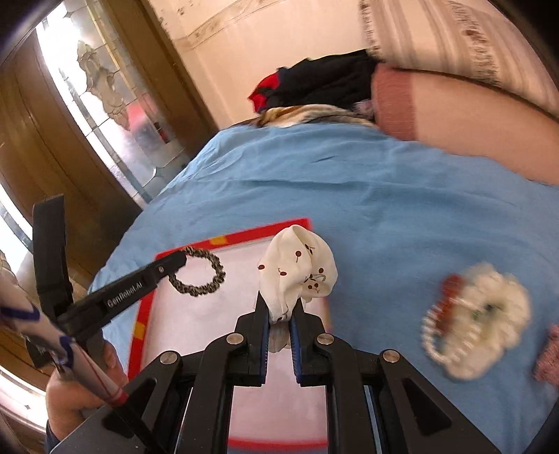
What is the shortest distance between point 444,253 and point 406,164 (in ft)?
0.655

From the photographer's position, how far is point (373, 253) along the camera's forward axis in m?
0.244

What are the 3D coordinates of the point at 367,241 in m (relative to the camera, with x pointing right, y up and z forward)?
(0.118, 0.000, 0.258)

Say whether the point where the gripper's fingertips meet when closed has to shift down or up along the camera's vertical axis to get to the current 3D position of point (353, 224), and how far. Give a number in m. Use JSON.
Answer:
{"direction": "up", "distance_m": 0.061}

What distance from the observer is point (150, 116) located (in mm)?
730

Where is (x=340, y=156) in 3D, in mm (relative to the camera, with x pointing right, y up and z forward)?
(131, 172, 396)

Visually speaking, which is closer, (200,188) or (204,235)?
(204,235)

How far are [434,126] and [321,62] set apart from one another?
1.339ft

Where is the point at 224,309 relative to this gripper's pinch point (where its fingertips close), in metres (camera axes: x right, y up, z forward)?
(-0.065, -0.049, 0.126)

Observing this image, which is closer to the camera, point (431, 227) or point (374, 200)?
point (431, 227)

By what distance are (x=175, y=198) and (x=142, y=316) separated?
340 mm

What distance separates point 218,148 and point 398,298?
1.933 ft

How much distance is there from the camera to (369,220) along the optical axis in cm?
28.0

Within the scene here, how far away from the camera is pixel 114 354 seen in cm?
11.8

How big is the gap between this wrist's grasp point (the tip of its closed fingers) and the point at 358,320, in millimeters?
123

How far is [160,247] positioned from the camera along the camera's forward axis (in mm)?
395

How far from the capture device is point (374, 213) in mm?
284

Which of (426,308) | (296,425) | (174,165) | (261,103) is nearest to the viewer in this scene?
(296,425)

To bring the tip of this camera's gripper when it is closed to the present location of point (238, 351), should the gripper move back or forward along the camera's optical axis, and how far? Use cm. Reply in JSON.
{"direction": "back", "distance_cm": 5.7}

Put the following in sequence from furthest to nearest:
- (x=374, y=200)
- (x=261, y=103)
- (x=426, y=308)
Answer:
(x=261, y=103) → (x=374, y=200) → (x=426, y=308)

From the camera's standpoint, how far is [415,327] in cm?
17.5

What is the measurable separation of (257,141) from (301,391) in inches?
21.70

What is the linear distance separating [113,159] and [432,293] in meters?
1.057

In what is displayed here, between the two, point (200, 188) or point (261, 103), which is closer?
point (200, 188)

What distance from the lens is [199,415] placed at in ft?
0.137

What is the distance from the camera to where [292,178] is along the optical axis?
0.387 metres

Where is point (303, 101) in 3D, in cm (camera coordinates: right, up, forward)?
(7.9, 40.8, 52.4)
